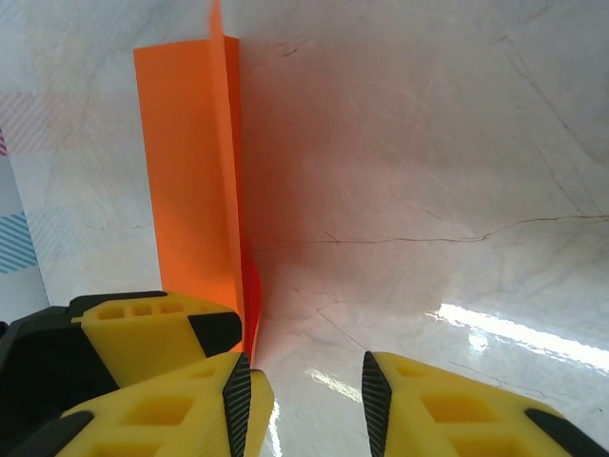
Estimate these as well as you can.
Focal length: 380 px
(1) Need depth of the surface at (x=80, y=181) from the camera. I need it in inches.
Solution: 13.5
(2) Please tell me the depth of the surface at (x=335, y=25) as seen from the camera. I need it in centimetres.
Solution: 13.5
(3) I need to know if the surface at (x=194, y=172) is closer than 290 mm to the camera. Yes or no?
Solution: yes
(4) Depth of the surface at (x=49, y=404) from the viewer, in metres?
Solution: 0.141
